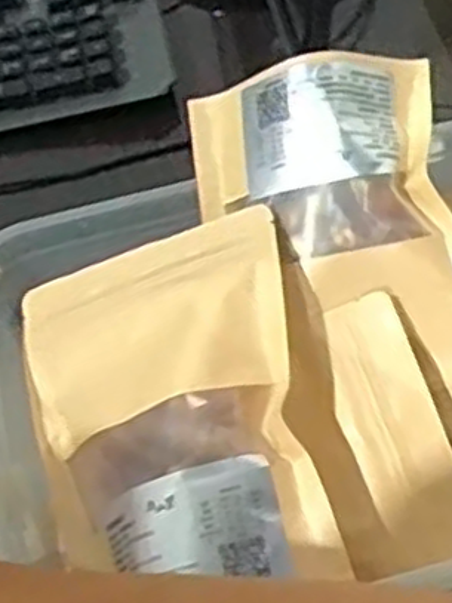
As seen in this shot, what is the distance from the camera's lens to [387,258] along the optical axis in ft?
1.509

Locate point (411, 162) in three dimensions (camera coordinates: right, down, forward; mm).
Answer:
(94, -71, 478)

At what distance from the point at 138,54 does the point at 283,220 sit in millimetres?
236

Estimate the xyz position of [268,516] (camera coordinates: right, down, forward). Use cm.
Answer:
(1.8, 9.0, 39.0)

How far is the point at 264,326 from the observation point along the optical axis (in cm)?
42.5

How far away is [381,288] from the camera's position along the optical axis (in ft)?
1.511

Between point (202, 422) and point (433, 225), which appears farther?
point (433, 225)

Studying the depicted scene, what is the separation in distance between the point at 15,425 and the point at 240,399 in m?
0.166

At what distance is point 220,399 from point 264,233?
87 millimetres

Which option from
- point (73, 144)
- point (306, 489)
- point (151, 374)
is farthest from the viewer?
point (73, 144)

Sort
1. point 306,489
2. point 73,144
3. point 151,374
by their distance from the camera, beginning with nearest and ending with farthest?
1. point 306,489
2. point 151,374
3. point 73,144

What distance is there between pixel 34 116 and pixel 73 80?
0.039 meters

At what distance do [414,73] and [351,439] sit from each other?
0.190m

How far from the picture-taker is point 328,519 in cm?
39.4

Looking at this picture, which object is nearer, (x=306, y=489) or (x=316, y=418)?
(x=306, y=489)

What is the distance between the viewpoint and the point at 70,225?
0.512 m

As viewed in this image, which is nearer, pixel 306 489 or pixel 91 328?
pixel 306 489

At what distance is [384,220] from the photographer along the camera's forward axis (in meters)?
0.458

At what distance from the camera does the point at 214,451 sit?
40.4 centimetres

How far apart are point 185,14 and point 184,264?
1.201ft

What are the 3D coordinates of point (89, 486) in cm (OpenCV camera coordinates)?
(-6.3, 8.6, 43.6)

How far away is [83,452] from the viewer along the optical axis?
0.442 m

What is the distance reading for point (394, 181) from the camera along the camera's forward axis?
471mm
